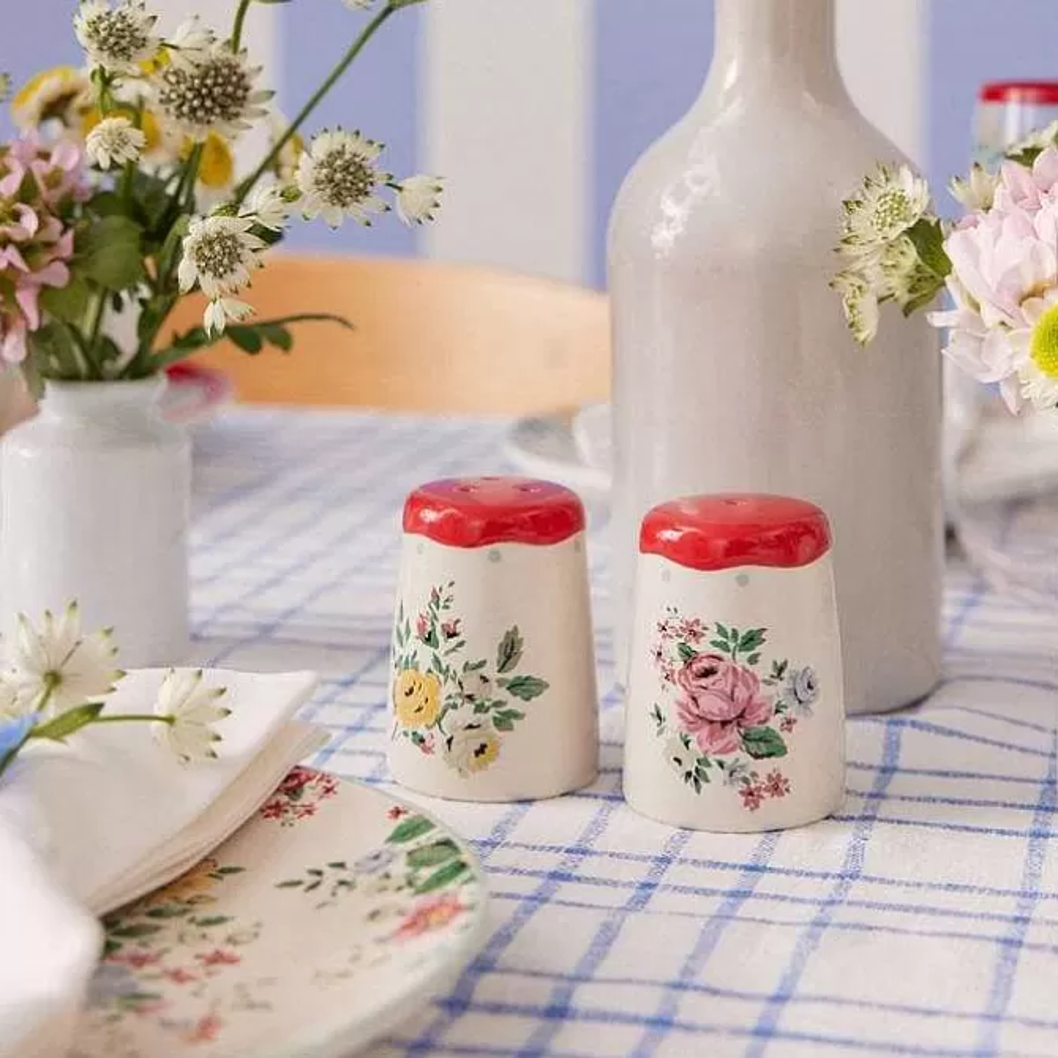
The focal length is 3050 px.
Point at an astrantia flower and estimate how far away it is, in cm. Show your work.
Location: (210, 93)
Edges: (157, 97), (270, 92)
Size in pixels = sqrt((270 - 157)**2 + (97 - 92)**2) = 113 px
Actual size ~ 2.9 cm
Distance = focal length * actual size / size in pixels = 3050 * 2.9 / 113 = 78.3 cm
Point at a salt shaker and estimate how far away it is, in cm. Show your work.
Location: (735, 665)
Edges: (735, 495), (735, 829)
Size in pixels = 829 - 495 = 334 px
Actual size ~ 7.8 cm
Distance = focal length * actual size / size in pixels = 3050 * 7.8 / 334 = 71.2 cm
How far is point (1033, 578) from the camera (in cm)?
94.7
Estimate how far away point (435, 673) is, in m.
0.732
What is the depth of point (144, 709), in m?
0.681
